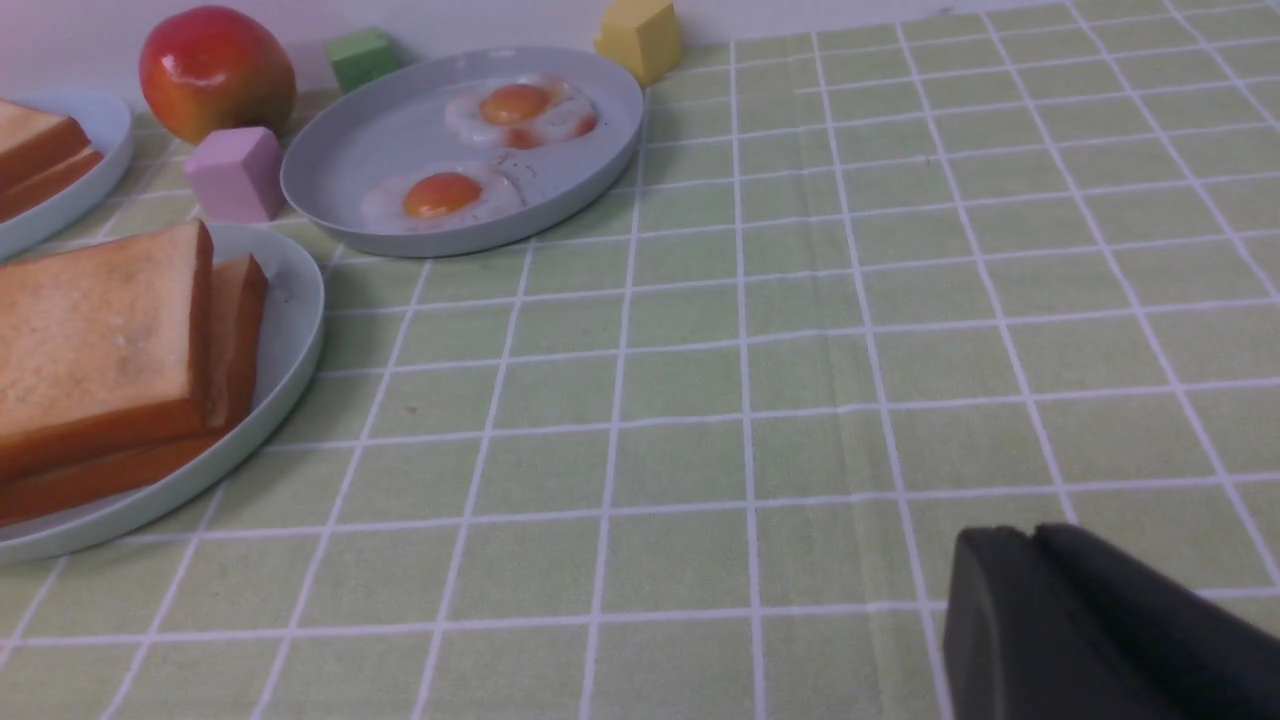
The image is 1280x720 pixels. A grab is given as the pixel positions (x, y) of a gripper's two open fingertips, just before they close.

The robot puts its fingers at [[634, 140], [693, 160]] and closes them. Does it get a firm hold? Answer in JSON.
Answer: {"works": false, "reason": "off_balance"}

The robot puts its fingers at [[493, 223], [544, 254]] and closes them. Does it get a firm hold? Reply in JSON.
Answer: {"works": true}

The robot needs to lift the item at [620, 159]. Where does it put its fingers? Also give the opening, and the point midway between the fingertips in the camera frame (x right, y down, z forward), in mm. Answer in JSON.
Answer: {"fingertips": [[453, 223], [478, 284]], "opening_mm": 54, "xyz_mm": [-88, -56, 412]}

